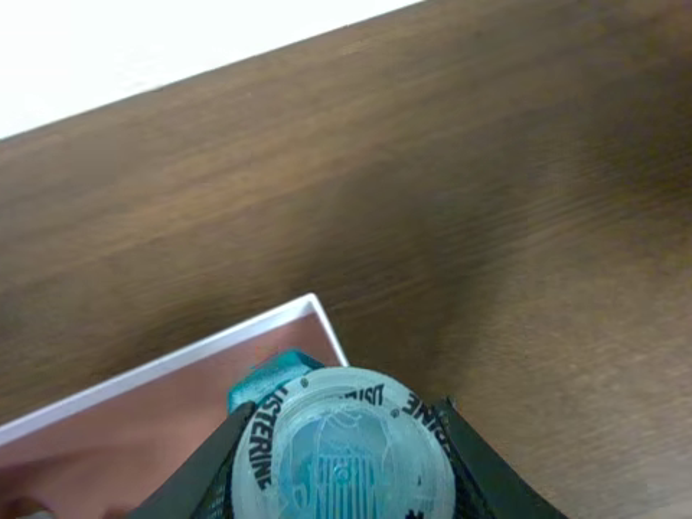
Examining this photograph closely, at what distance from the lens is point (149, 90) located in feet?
1.277

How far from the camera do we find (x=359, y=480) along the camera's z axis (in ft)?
0.233

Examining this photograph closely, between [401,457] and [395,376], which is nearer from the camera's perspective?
[401,457]

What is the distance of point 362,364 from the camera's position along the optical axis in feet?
0.864

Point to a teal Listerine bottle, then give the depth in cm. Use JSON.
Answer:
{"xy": [340, 447], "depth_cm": 7.3}

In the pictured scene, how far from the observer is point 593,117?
12.82 inches

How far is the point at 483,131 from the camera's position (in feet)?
1.084

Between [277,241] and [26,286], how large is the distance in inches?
6.79

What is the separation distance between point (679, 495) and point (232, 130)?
350 millimetres

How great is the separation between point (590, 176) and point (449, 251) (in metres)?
0.109

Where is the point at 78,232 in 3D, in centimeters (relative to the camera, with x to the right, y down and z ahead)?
(-18.8, -1.9, 32.8)

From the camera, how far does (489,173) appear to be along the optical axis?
1.026 feet

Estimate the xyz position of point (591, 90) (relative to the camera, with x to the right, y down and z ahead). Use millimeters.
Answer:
(179, -123, 337)

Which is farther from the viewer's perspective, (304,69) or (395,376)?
(304,69)

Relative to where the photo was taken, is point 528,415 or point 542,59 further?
point 542,59

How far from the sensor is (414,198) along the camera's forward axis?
0.310 meters

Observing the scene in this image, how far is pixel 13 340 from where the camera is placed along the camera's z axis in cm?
29.5

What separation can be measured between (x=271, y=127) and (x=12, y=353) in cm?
22.9
